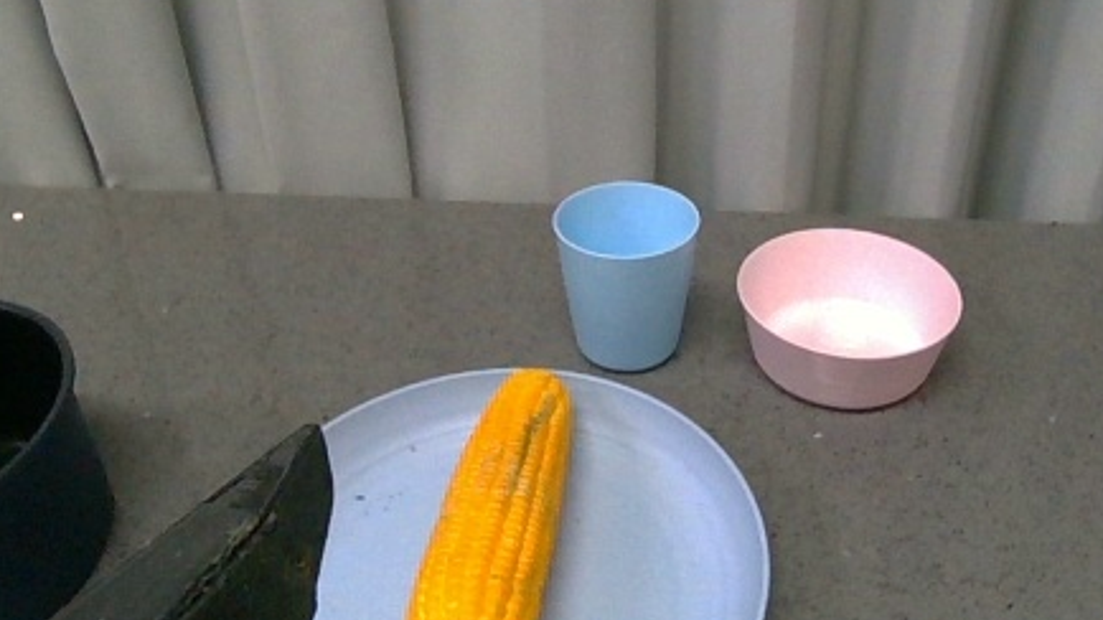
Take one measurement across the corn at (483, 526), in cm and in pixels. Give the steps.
Physical size ~ 4.7 cm
Endpoints: (439, 514), (552, 546)
Apparent size = sqrt((552 - 439)**2 + (546 - 514)**2) = 117 px
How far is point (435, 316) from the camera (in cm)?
60.6
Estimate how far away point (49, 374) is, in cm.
45.8
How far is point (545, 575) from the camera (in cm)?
40.4
